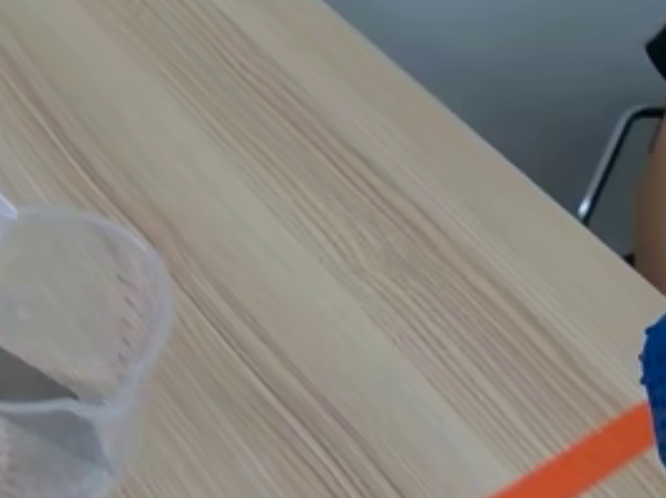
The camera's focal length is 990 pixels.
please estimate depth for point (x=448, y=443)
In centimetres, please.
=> Approx. 42.3 centimetres.
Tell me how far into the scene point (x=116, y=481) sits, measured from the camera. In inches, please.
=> Approx. 14.4 inches.
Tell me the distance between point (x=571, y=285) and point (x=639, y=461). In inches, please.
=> Approx. 4.2 inches.
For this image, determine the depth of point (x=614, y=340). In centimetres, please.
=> Approx. 48.6 centimetres.
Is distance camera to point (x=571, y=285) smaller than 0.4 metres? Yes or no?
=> No.
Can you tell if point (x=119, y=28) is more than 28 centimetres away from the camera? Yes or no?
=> Yes.
